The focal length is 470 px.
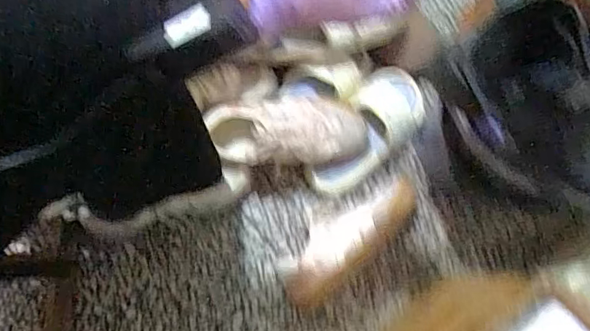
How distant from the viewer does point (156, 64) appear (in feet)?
1.320

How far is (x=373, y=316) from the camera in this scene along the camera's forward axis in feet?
2.379

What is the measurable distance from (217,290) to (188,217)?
120mm

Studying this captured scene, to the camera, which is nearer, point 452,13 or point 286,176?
point 286,176

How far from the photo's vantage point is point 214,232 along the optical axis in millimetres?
747

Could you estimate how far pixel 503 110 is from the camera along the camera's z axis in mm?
471

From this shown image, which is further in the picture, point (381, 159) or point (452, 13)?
point (452, 13)

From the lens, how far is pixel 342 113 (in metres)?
0.704

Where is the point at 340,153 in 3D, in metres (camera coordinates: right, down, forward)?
(0.069, -0.020, 0.727)

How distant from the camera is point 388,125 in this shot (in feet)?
2.301

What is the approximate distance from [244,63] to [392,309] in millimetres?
437

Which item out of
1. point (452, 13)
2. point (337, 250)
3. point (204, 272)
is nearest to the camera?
point (337, 250)

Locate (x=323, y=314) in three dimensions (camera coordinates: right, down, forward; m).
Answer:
(0.042, 0.224, 0.727)

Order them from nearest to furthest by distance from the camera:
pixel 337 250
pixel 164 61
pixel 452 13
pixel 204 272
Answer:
1. pixel 164 61
2. pixel 337 250
3. pixel 204 272
4. pixel 452 13

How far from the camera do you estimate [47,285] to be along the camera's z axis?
726 mm

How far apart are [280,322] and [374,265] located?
166mm

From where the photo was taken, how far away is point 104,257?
73.2 centimetres

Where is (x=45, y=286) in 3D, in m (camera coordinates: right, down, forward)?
(-0.384, 0.185, 0.727)

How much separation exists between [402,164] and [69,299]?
566 mm

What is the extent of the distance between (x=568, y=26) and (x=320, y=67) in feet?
1.228

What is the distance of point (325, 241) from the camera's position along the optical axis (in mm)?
683

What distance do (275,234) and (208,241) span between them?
10.5 centimetres
